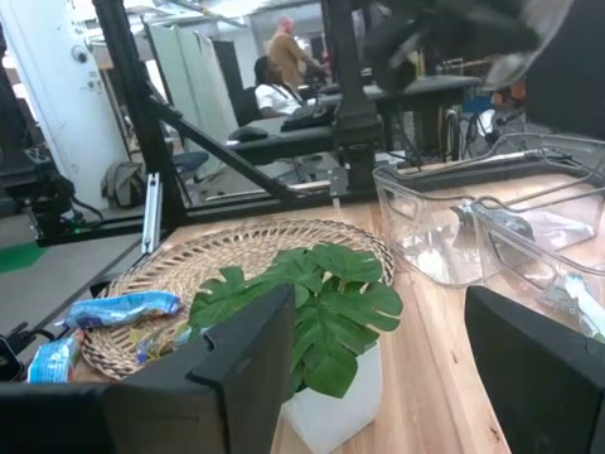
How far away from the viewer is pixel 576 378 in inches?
2.36

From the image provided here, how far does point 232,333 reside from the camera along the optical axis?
0.076m

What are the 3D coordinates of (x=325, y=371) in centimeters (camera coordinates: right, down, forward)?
(1.2, 7.3, 20.7)

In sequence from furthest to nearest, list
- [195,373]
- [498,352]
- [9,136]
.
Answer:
1. [9,136]
2. [498,352]
3. [195,373]

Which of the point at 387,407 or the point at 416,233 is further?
the point at 416,233

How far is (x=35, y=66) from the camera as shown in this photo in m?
3.441

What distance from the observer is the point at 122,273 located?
64.8 centimetres

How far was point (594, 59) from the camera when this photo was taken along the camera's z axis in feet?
12.260

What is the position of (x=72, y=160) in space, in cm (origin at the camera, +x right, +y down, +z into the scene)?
(-198.0, -57.3, 375.3)

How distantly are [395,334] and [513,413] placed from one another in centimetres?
30.6

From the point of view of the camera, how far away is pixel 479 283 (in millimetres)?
408

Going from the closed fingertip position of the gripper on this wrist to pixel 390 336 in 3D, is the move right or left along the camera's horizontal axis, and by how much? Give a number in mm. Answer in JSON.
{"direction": "right", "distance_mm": 61}

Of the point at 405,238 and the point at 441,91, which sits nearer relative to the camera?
the point at 405,238

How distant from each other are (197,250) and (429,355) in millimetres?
429

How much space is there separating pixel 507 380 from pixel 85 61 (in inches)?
176.69

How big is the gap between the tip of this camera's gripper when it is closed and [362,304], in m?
0.129

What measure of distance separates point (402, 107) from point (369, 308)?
1101mm

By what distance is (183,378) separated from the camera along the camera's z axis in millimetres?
61

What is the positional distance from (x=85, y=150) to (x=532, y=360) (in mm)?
4330

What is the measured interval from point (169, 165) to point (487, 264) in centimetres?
61.3

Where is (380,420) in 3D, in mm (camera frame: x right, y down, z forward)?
(56, 140, 291)

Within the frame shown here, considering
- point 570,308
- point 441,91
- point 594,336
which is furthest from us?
point 441,91

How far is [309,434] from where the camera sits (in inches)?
10.31

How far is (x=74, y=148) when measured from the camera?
3772 millimetres

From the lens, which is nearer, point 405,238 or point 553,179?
point 405,238

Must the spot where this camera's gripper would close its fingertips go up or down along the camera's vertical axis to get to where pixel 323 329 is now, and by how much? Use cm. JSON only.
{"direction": "down", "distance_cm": 3.5}

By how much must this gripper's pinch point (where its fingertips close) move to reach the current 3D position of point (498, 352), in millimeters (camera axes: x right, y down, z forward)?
(21, 8, -23)
